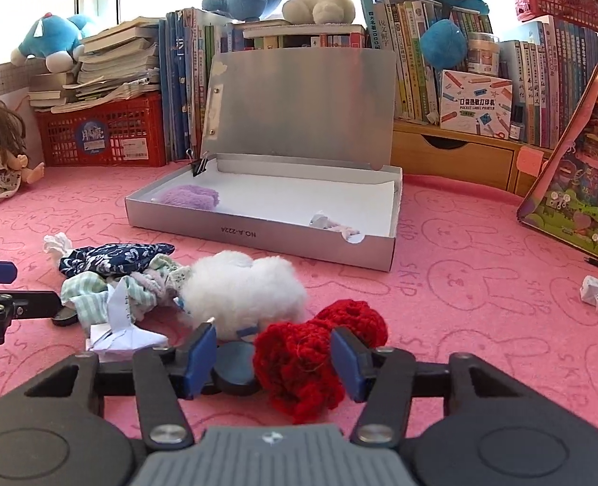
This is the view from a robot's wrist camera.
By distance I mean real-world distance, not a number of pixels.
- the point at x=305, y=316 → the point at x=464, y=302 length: 139 mm
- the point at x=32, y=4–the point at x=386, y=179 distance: 944 mm
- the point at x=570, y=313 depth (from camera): 253 mm
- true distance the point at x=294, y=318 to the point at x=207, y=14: 586 mm
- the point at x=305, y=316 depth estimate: 254 mm
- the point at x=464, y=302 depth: 277 mm
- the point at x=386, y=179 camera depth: 497 mm
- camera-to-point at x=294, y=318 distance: 232 mm
